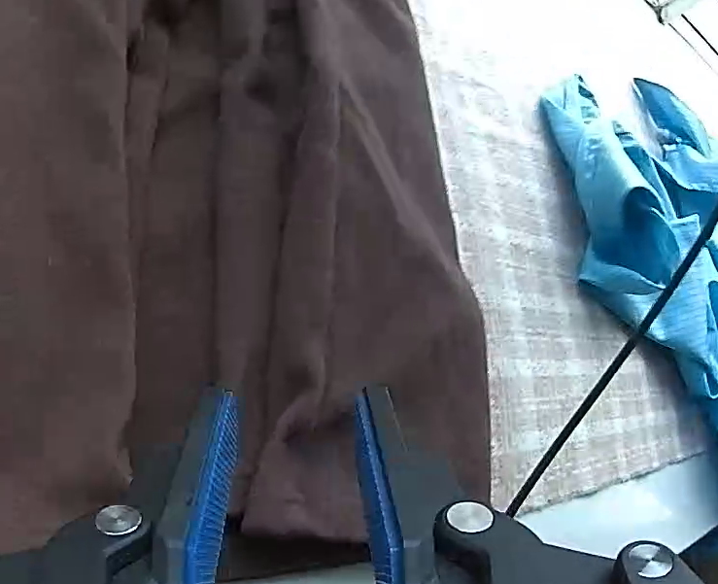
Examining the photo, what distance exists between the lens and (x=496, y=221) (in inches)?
12.56

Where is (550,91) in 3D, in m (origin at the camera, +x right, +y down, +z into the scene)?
(0.145, -0.145, 0.412)

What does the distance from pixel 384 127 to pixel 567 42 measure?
339 mm

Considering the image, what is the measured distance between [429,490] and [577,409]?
9.99 inches

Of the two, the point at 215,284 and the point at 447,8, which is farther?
the point at 447,8

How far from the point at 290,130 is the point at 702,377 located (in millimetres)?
317

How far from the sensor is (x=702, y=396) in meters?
0.383

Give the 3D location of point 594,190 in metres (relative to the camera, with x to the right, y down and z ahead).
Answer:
(0.144, -0.059, 0.341)

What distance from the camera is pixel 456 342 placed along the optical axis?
0.805ft

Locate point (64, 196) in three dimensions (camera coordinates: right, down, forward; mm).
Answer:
(-87, -27, 161)

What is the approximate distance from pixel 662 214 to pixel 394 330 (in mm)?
207

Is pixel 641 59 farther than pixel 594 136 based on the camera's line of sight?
Yes

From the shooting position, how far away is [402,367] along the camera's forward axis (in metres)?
0.227

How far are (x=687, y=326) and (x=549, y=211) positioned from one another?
4.84 inches

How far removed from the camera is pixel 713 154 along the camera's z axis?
0.542 meters

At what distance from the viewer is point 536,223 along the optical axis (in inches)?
13.58

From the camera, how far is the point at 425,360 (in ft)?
0.770

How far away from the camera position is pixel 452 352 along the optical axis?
24.4cm

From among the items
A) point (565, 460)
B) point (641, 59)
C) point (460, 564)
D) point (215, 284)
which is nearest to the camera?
point (460, 564)

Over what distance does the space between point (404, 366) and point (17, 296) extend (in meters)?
0.140

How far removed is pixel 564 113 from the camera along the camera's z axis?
1.266ft

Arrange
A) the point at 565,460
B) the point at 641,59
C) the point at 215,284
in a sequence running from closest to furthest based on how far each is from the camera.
the point at 215,284
the point at 565,460
the point at 641,59

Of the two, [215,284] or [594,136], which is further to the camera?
[594,136]
